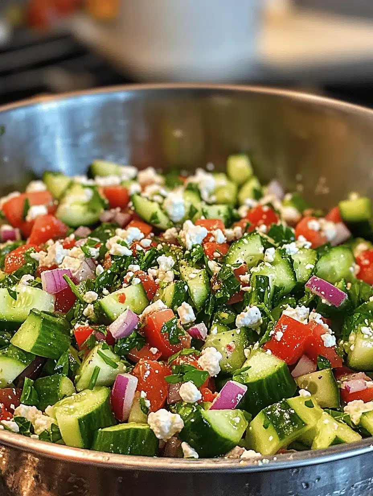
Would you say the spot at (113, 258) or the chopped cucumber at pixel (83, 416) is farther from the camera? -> Looks like the spot at (113, 258).
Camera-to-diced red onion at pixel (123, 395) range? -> The camera is 34.0 centimetres from the diced red onion at pixel (123, 395).
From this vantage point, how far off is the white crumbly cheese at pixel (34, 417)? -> It's about 33.7 centimetres away.
